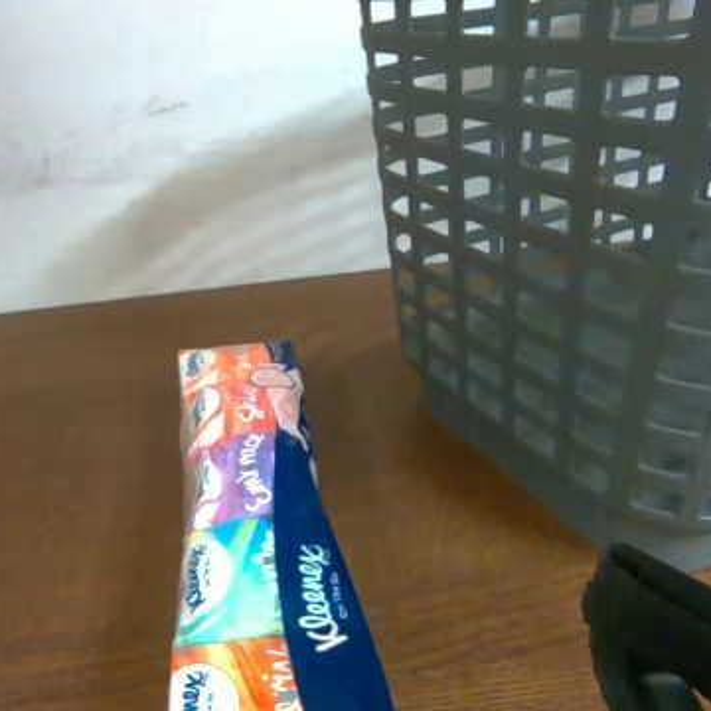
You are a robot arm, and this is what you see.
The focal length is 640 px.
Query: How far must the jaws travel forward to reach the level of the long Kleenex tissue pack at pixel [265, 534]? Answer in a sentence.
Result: Measured along the approach axis, the fingertips are short of the long Kleenex tissue pack at pixel [265, 534] by 131 mm.
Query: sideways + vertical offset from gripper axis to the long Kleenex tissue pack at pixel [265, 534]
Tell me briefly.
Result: Move the gripper 4 mm left and 106 mm down.
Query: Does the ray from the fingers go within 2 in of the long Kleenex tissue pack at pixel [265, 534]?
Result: no
